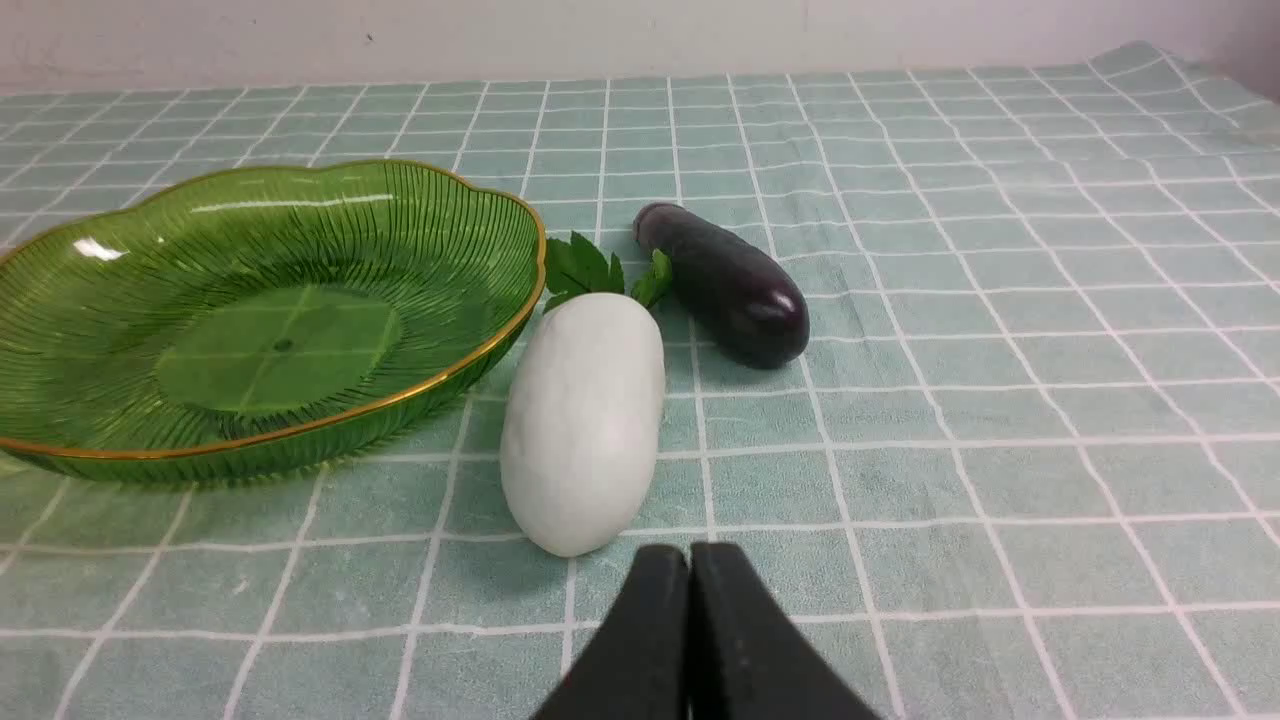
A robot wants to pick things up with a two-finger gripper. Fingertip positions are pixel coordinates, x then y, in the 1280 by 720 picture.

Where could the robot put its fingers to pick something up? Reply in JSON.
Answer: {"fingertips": [[489, 427], [688, 435]]}

